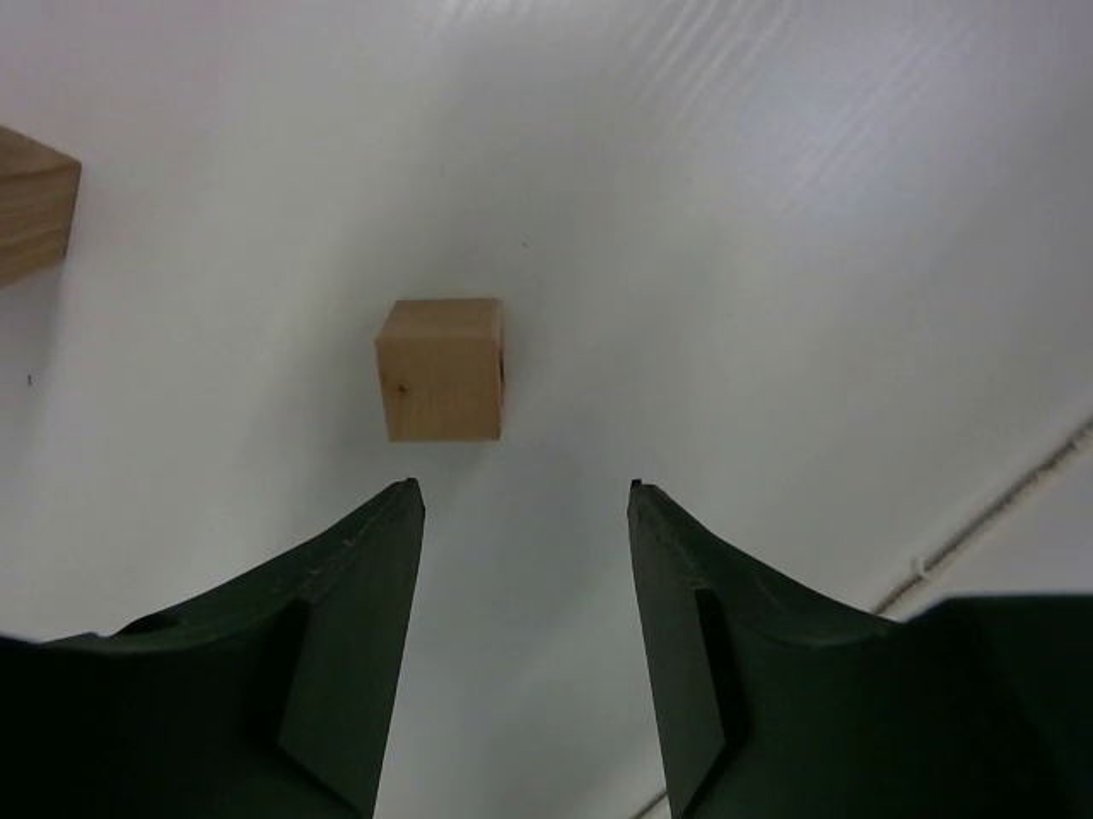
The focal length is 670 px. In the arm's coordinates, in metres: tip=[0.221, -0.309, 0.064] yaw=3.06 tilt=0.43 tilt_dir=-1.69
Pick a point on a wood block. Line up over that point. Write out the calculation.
Wood block: pixel (40, 178)
Where the gripper would land: (526, 390)
Error right in the picture ≈ -0.112 m
Error up in the picture ≈ 0.065 m
Picture right, in the arm's axes = (cos(yaw), sin(yaw)) = (cos(3.06), sin(3.06)) = (-0.997, 0.082)
Picture up, in the arm's axes = (-sin(yaw), cos(yaw)) = (-0.082, -0.997)
Move = error right × picture right + error up × picture up = -0.112 × (-0.997, 0.082) + 0.065 × (-0.082, -0.997) = (0.106, -0.074) m
New position = tip + move = (0.221, -0.309) + (0.106, -0.074) = (0.327, -0.383) m
Length of the move = √(0.106² + (-0.074)²) = 0.129 m
Lined up to begin with (within 0.02 m)? 0.129 ≥ 0.02, so no
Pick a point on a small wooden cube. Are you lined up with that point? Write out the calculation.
Small wooden cube: pixel (438, 348)
Where the gripper would land: (526, 390)
Error right in the picture ≈ -0.020 m
Error up in the picture ≈ 0.024 m
Picture right, in the arm's axes = (cos(yaw), sin(yaw)) = (cos(3.06), sin(3.06)) = (-0.997, 0.082)
Picture up, in the arm's axes = (-sin(yaw), cos(yaw)) = (-0.082, -0.997)
Move = error right × picture right + error up × picture up = -0.020 × (-0.997, 0.082) + 0.024 × (-0.082, -0.997) = (0.018, -0.026) m
New position = tip + move = (0.221, -0.309) + (0.018, -0.026) = (0.239, -0.335) m
Length of the move = √(0.018² + (-0.026)²) = 0.032 m
Lined up (within 0.02 m)? 0.032 ≥ 0.02, so no
